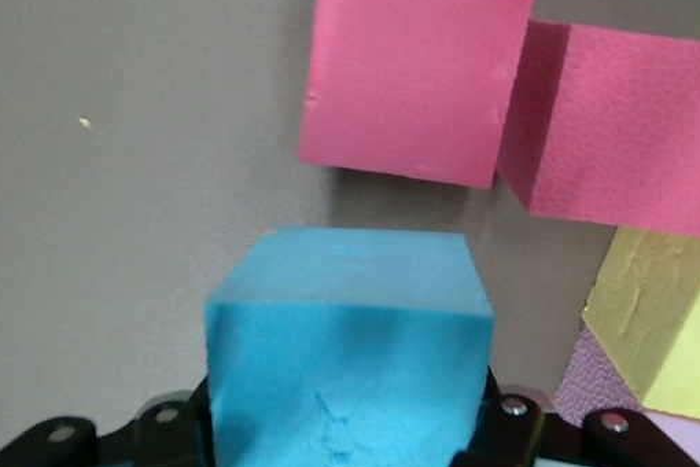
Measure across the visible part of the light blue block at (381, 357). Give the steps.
Actual span: about 5.6 cm
Edges: (209, 357), (487, 357)
Span in pixels = 487 - 209 = 278 px
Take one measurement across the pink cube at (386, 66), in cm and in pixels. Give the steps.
Actual span: about 5.5 cm
Edges: (311, 56), (511, 85)
Span in pixels = sqrt((511 - 311)^2 + (85 - 56)^2) = 202 px
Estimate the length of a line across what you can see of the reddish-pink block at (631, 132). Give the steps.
Actual span: about 5.5 cm
Edges: (619, 224), (644, 35)
Span in pixels = sqrt((644 - 619)^2 + (224 - 35)^2) = 191 px
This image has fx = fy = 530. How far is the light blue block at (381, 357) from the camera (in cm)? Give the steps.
Distance from the camera = focal length * actual span / span in pixels = 530 * 5.6 / 278 = 10.7 cm
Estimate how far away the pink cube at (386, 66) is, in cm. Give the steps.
Distance from the camera = focal length * actual span / span in pixels = 530 * 5.5 / 202 = 14.4 cm
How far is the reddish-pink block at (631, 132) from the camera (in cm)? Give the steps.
Distance from the camera = focal length * actual span / span in pixels = 530 * 5.5 / 191 = 15.3 cm
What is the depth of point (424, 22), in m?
0.14
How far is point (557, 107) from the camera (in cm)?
14.9
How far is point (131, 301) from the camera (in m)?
0.23
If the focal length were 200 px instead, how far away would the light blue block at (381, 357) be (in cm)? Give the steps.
Distance from the camera = focal length * actual span / span in pixels = 200 * 5.6 / 278 = 4.0 cm
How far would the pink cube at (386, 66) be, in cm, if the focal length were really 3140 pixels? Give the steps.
Distance from the camera = focal length * actual span / span in pixels = 3140 * 5.5 / 202 = 85.5 cm
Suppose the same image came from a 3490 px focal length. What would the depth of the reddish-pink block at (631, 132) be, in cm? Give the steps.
Distance from the camera = focal length * actual span / span in pixels = 3490 * 5.5 / 191 = 100.5 cm
